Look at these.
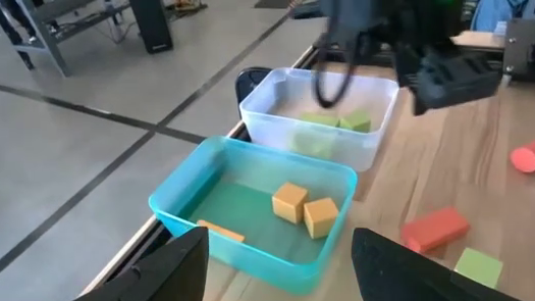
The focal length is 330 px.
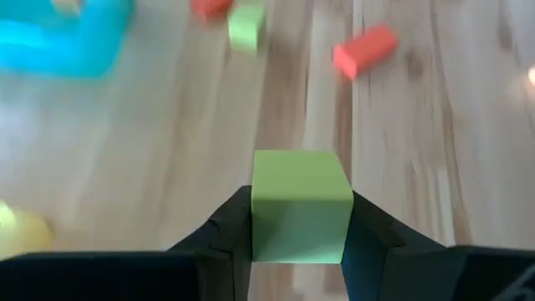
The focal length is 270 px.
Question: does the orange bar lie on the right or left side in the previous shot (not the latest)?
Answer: right

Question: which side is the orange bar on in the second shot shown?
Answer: right

